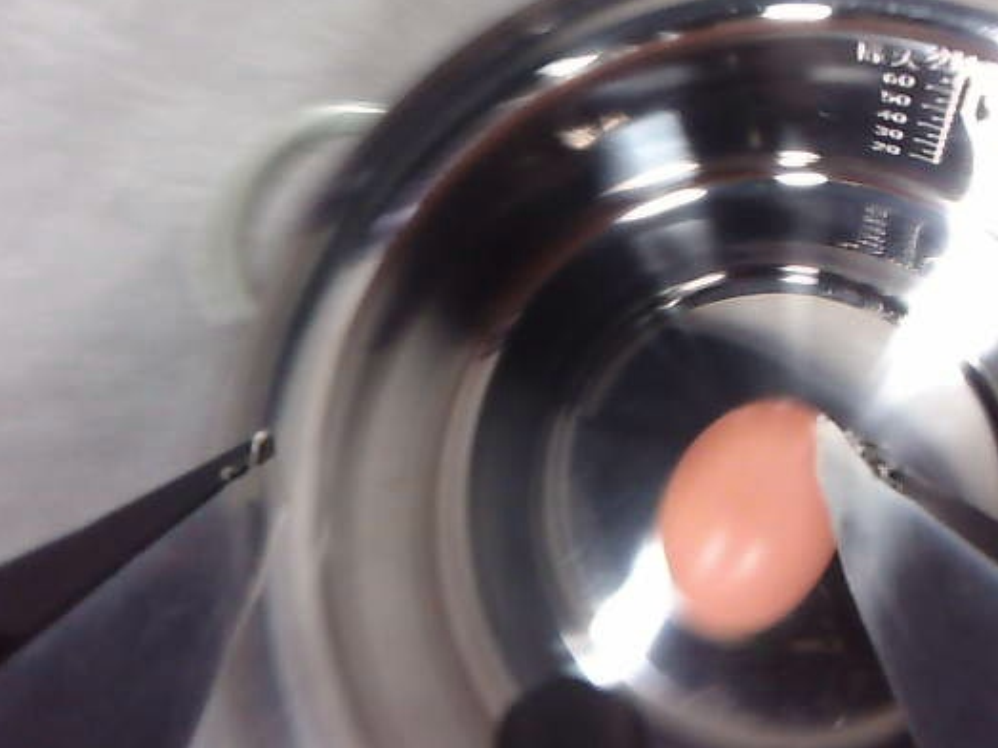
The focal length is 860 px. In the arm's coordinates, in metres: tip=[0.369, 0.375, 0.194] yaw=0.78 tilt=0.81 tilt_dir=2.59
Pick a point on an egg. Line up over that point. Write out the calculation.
Egg: pixel (750, 518)
Where the gripper would land: (674, 569)
Offset right in the image ≈ 0.028 m
Offset up in the image ≈ 0.002 m
Image right, in the arm's axes = (cos(yaw), sin(yaw)) = (cos(0.78), sin(0.78)) = (0.711, 0.703)
Image up, in the arm's axes = (-sin(yaw), cos(yaw)) = (-0.703, 0.711)
Move = offset right · image right + offset up · image up = 0.028 · (0.711, 0.703) + 0.002 · (-0.703, 0.711) = (0.019, 0.021) m
Target = tip + move = (0.369, 0.375) + (0.019, 0.021) = (0.388, 0.396) m
Distance to move = √(0.019² + 0.021²) = 0.028 m
Lined up before moving (within 0.02 m)? 0.028 ≥ 0.02, so no
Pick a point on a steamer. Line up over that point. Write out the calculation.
Steamer: pixel (502, 407)
Where the gripper would land: (674, 569)
Offset right in the image ≈ -0.041 m
Offset up in the image ≈ 0.039 m
Image right, in the arm's axes = (cos(yaw), sin(yaw)) = (cos(0.78), sin(0.78)) = (0.711, 0.703)
Image up, in the arm's axes = (-sin(yaw), cos(yaw)) = (-0.703, 0.711)
Move = offset right · image right + offset up · image up = -0.041 · (0.711, 0.703) + 0.039 · (-0.703, 0.711) = (-0.057, -0.001) m
Target = tip + move = (0.369, 0.375) + (-0.057, -0.001) = (0.312, 0.374) m
Distance to move = √((-0.057)² + (-0.001)²) = 0.057 m
Lined up before moving (within 0.02 m)? 0.057 ≥ 0.02, so no
